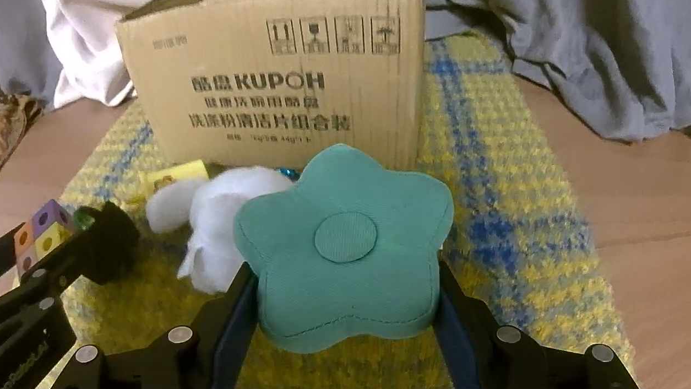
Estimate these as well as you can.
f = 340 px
Does the teal star-shaped cushion surpass 50 millimeters in width? (Y/N)

Y

Report the depth value at the teal star-shaped cushion. I need it in millimeters.

The z-distance from the camera to the teal star-shaped cushion is 107 millimeters.

I need the actual distance from the open cardboard box at (283, 78) to the teal star-shaped cushion at (347, 238), not the on-screen one. I need it in millimeters.

The open cardboard box and the teal star-shaped cushion are 146 millimeters apart.

